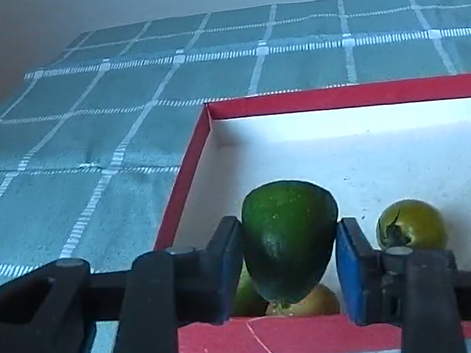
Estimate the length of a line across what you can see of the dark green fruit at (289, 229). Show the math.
Actual size ≈ 4.0 cm
Edge pixels: (289, 180), (289, 306)
Size in the image = 306 - 180 = 126 px
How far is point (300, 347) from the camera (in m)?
0.185
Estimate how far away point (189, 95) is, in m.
0.448
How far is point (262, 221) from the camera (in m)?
0.150
